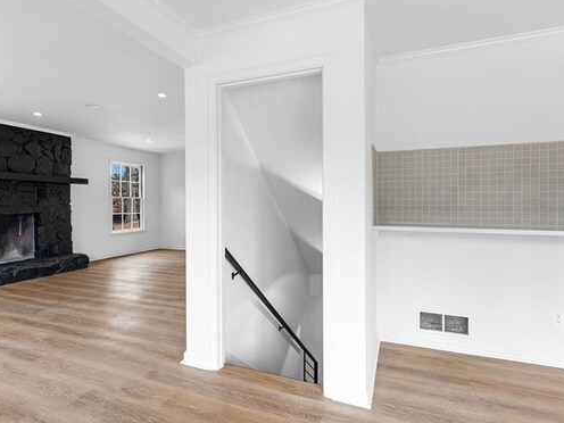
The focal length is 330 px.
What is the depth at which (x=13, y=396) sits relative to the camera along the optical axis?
6.93 ft

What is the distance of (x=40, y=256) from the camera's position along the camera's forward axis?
6.04 meters

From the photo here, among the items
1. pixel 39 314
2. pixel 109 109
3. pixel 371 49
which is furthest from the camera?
pixel 109 109

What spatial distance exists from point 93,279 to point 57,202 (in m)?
1.96

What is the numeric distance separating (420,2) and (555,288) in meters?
2.29

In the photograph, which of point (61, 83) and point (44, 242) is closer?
point (61, 83)

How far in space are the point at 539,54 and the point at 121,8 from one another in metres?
2.97

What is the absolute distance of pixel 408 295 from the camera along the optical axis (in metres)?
2.98

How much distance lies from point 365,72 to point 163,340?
2.75 metres

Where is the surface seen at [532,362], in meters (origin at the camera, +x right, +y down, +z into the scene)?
(1.91, 1.15, 2.65)

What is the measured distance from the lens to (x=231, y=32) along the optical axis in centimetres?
237

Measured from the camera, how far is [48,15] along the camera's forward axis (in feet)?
7.68

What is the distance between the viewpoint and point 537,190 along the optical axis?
266 centimetres

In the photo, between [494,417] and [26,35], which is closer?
[494,417]

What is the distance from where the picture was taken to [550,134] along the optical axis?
264 cm

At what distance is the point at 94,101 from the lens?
4.44m

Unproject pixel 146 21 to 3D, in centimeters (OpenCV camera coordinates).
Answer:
(-83, -116, 199)

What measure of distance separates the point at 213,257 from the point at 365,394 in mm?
1337

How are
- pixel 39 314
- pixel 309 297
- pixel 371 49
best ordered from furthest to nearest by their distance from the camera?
pixel 309 297
pixel 39 314
pixel 371 49

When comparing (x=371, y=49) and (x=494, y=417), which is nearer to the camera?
(x=494, y=417)

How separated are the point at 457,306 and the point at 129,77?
12.9 ft

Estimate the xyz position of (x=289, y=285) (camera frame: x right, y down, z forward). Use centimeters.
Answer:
(10, 107, 479)

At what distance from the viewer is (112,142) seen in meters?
7.39
